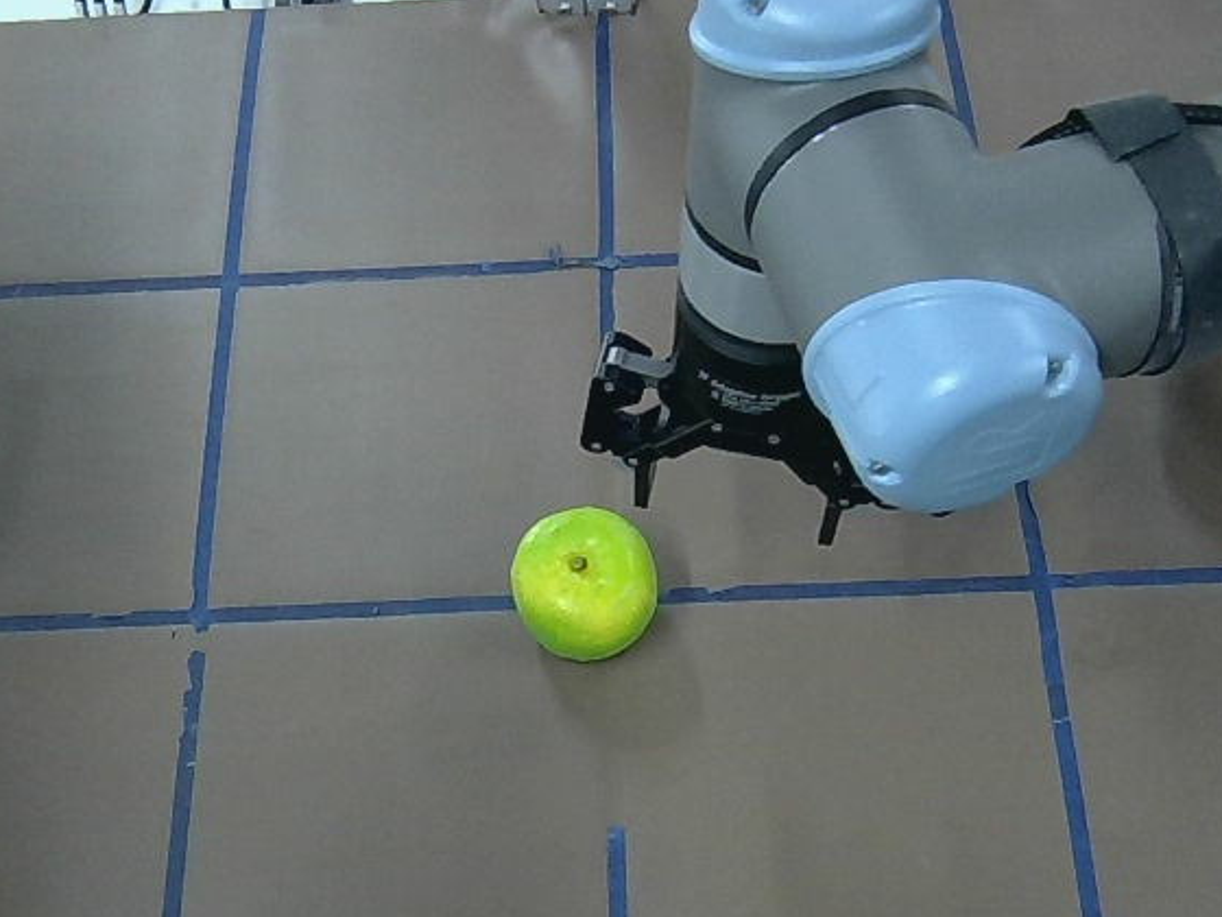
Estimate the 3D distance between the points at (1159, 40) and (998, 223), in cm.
69.8
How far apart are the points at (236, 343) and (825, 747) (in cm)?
45.6
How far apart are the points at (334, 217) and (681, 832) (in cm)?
47.6
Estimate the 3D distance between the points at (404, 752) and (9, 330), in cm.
40.1
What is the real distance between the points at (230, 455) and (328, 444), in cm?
6.1
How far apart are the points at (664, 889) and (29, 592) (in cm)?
41.6
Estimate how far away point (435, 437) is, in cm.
93.9
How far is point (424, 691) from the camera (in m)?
0.869
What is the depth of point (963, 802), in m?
0.828
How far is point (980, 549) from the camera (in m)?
0.883
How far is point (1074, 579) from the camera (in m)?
0.873
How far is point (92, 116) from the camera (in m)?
1.057
